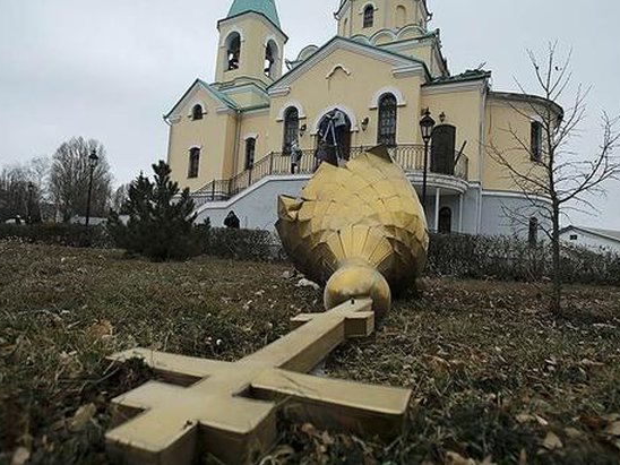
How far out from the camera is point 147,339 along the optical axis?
2.72m

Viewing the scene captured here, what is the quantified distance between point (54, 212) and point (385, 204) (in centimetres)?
6279

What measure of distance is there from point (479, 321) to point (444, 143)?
17342mm

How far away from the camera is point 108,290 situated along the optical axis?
4.52 m

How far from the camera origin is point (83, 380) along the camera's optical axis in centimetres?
178

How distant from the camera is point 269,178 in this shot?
18973mm

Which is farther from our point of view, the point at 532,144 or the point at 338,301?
the point at 532,144

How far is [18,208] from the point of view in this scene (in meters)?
59.7

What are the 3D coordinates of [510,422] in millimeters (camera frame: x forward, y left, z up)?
(1630, -762, -720)

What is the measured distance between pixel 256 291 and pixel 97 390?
373 centimetres

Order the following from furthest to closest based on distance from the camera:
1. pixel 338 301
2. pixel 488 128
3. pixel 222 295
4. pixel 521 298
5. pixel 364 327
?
1. pixel 488 128
2. pixel 521 298
3. pixel 222 295
4. pixel 338 301
5. pixel 364 327

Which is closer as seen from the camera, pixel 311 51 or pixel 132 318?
pixel 132 318

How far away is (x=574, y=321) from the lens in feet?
15.1

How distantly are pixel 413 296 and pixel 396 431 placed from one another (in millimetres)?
4022

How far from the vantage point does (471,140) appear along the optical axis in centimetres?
1958

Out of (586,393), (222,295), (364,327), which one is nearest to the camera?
(586,393)

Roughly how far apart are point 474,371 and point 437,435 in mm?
1086

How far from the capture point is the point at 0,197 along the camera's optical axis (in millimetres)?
62084

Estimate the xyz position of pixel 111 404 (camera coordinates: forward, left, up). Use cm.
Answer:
(156, 71, -61)

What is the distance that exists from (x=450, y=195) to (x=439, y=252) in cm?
869

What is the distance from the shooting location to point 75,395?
1686mm

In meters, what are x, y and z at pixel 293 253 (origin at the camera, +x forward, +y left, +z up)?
(4.43, 0.16, -0.22)

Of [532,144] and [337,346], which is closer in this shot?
[337,346]
